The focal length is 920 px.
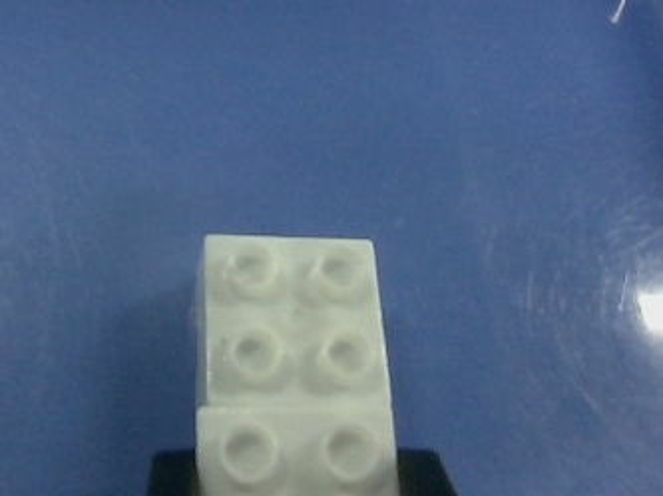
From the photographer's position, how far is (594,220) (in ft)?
0.703

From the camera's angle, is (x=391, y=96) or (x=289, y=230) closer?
(x=289, y=230)

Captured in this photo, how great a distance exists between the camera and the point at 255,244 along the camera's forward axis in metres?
0.169

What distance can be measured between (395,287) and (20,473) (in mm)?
82

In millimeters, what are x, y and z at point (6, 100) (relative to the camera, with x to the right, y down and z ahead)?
(-72, -32, 196)

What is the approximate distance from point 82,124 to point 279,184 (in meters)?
0.046

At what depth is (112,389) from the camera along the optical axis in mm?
174

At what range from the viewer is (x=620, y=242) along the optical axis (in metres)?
0.213

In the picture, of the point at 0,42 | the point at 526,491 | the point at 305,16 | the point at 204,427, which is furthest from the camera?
the point at 305,16

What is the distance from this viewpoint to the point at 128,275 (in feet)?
0.605

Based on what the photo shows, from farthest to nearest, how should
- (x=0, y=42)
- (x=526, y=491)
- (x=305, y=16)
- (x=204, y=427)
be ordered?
(x=305, y=16), (x=0, y=42), (x=526, y=491), (x=204, y=427)

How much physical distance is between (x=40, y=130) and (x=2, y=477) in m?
0.074

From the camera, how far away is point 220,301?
0.537ft

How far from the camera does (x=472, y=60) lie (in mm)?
229

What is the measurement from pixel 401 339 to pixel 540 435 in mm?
32

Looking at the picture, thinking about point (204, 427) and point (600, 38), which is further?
point (600, 38)

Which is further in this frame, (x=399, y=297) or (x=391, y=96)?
(x=391, y=96)

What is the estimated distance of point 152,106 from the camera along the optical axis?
8.01 inches

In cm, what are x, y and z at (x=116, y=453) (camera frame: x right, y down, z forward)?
(-3.9, 3.7, 16.9)

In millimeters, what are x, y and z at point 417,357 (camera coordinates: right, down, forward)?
(17, 22, 190)

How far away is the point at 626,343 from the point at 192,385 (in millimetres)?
91

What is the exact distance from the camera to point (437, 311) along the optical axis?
19.6cm
